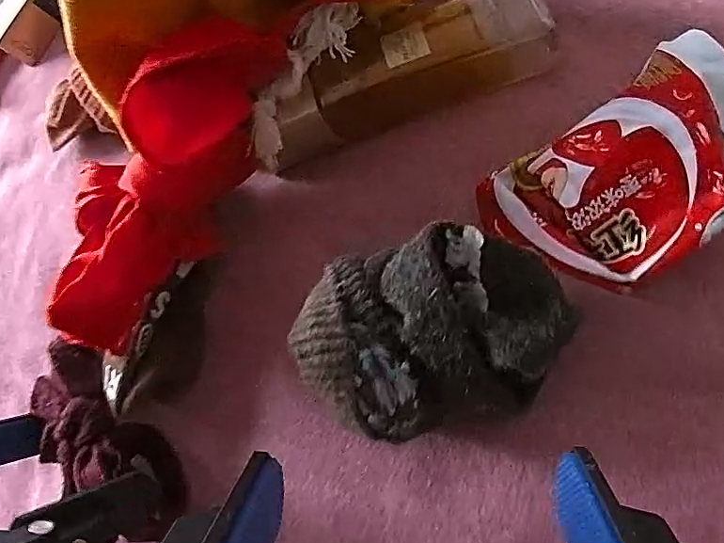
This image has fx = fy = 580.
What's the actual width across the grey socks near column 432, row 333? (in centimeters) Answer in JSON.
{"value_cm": 4.9}
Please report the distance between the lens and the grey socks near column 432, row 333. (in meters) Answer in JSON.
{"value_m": 0.142}
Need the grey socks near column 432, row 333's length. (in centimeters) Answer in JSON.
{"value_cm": 7.2}
